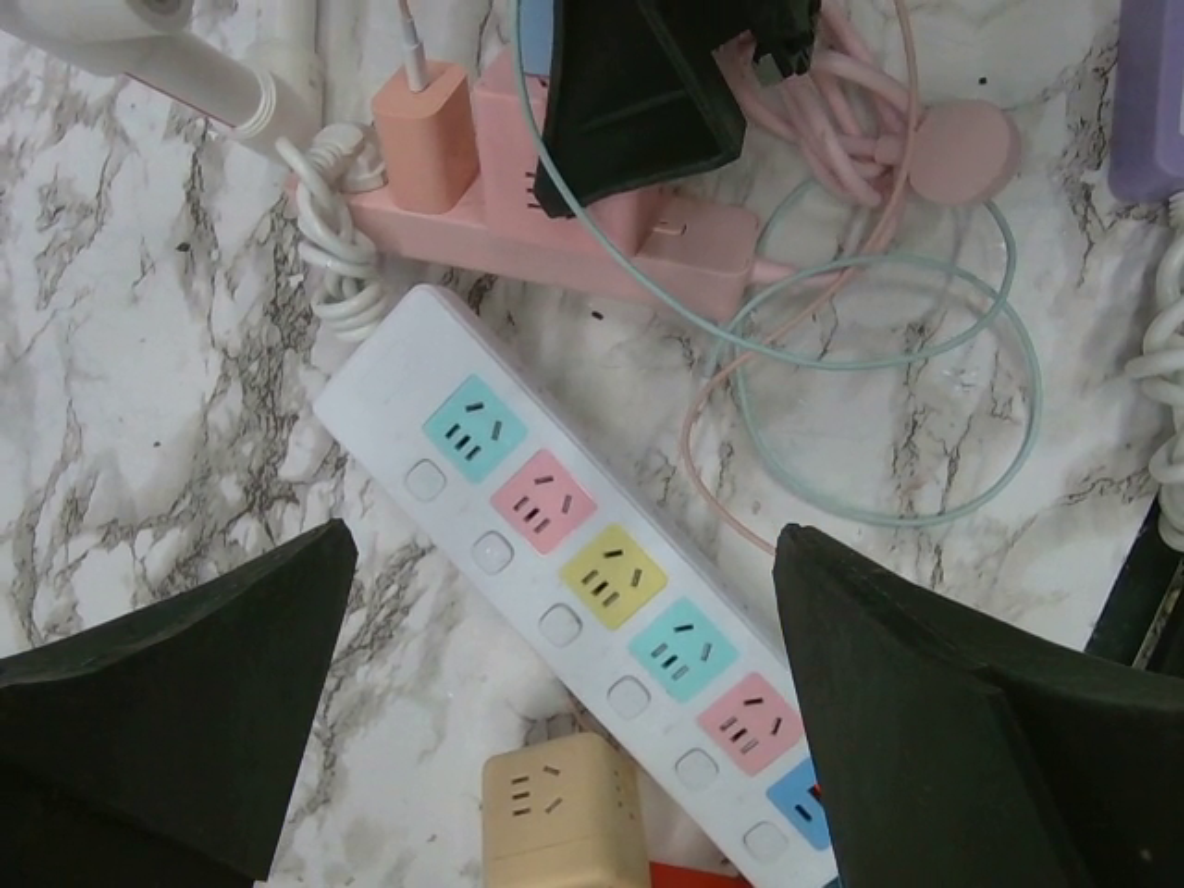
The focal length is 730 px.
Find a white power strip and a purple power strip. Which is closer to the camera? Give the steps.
White power strip: at (635, 620), depth ≈ 30.2 cm
Purple power strip: at (1149, 102), depth ≈ 27.3 cm
Comparison: 27.3 < 30.2
Answer: purple power strip
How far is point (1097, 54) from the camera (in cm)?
29.1
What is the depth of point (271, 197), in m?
0.358
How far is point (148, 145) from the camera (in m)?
0.368
